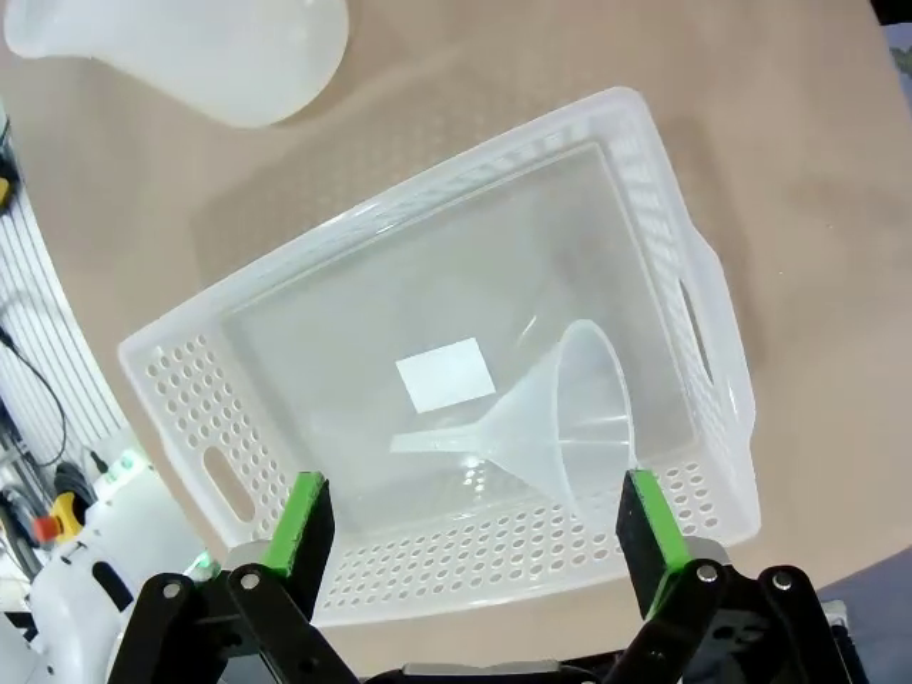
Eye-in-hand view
Can you estimate how long the small white slip is?
0.051 meters
The small white slip — how wide is it in reality?
0.035 meters
camera to the frosted conical flask distance pls
0.248 meters
